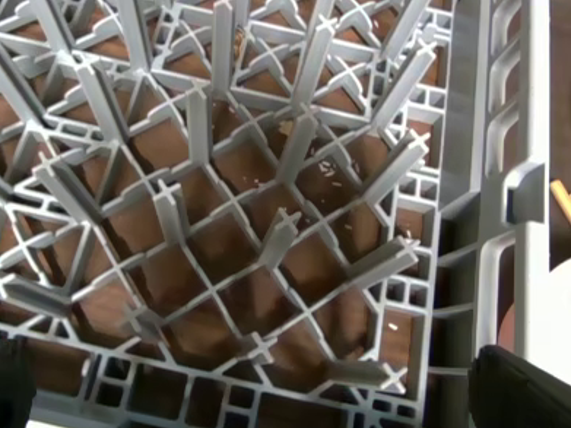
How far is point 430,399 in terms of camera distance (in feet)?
0.891

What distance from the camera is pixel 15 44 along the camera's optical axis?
0.293 metres

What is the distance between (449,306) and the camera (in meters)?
0.286

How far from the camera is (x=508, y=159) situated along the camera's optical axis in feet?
0.866

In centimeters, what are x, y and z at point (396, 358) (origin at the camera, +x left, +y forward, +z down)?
(-6.3, 28.1, 8.3)

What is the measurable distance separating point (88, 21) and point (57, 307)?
0.199 meters

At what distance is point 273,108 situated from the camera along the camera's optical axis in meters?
0.314

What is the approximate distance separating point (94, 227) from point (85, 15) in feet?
0.506

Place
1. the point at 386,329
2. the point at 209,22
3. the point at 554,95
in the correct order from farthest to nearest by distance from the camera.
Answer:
the point at 554,95 > the point at 209,22 > the point at 386,329

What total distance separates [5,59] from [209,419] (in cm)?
21.4

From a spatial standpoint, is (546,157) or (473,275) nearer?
(546,157)

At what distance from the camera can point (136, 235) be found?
11.03 inches

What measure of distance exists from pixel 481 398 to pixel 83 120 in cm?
27.5

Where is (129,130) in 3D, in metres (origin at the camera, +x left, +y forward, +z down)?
(0.097, 0.287, -0.052)

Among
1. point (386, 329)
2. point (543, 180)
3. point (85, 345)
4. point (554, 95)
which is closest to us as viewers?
point (543, 180)

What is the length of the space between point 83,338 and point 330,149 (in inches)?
7.18

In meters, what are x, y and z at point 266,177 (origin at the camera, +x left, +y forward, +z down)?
(0.013, 0.303, -0.023)

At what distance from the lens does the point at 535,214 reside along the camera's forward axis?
21.9 cm

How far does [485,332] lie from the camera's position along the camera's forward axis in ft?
0.767

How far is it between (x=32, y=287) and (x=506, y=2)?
0.303m

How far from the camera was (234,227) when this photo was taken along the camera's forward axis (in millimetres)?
288

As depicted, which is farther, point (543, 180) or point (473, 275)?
point (473, 275)

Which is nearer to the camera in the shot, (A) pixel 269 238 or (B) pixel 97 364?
(A) pixel 269 238
